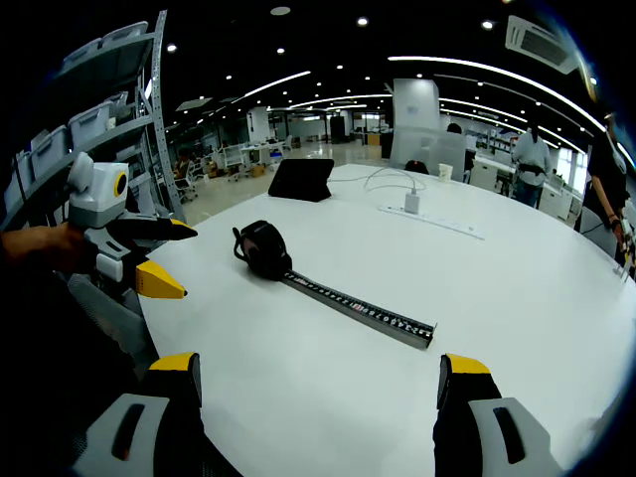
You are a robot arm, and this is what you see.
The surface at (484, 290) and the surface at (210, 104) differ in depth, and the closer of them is the surface at (484, 290).
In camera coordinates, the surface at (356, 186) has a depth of 0.726 meters.
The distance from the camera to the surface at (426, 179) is 0.802 meters.
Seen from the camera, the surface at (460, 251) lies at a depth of 0.355 meters.
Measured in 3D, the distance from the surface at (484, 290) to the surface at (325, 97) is 6.180 meters.
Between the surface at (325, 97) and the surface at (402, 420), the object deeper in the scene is the surface at (325, 97).
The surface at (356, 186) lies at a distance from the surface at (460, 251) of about 0.466 meters.
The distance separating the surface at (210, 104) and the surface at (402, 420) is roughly 6.696 meters.
